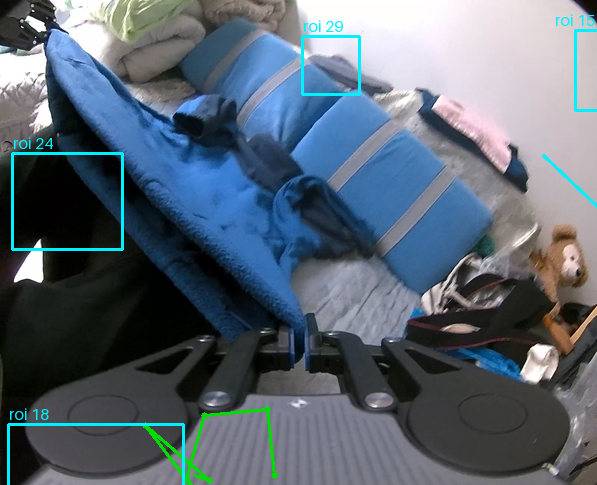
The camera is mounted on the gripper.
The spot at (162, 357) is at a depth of 0.073 m.
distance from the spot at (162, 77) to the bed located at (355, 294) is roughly 0.977 m
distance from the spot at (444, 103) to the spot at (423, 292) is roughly 0.577 m
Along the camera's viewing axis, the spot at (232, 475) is 0.034 m out.
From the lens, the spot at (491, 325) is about 0.512 m away.
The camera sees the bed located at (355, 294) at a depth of 0.587 m.
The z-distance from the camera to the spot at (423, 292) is 0.724 m.
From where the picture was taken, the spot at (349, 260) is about 0.653 m away.
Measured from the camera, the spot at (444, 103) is 0.667 m away.
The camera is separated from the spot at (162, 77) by 0.787 m.
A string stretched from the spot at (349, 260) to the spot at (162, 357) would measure 0.604 m.
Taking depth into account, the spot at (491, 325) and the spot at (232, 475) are 0.681 m apart.
